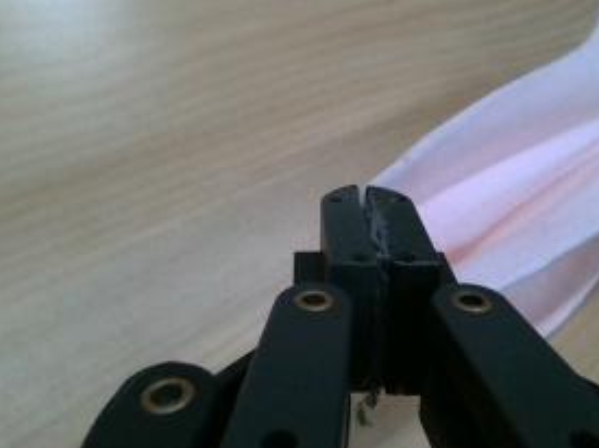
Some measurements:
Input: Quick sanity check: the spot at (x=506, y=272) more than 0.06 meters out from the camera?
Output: yes
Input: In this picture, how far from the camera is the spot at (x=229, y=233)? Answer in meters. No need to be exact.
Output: The depth is 0.15 meters.
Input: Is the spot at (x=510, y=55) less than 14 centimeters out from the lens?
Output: no
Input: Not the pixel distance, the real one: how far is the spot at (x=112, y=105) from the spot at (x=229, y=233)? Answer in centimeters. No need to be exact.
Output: Close to 6 centimeters.
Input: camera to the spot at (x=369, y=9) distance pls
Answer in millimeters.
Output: Depth: 243 millimeters.
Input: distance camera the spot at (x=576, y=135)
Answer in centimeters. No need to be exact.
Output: Roughly 16 centimeters from the viewpoint.
